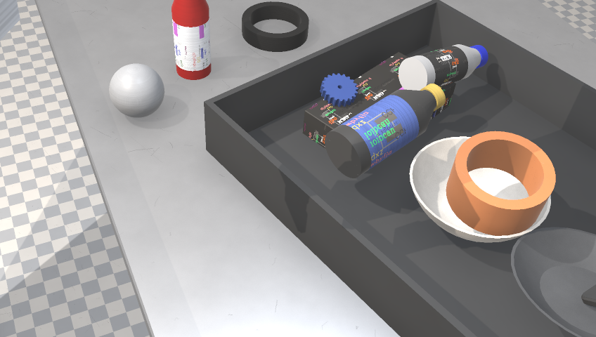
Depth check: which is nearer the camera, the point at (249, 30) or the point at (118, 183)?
the point at (118, 183)

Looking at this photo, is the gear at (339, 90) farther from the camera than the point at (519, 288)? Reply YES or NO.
YES

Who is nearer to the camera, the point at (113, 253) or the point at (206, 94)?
the point at (206, 94)

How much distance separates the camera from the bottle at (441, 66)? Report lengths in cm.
78.9 cm

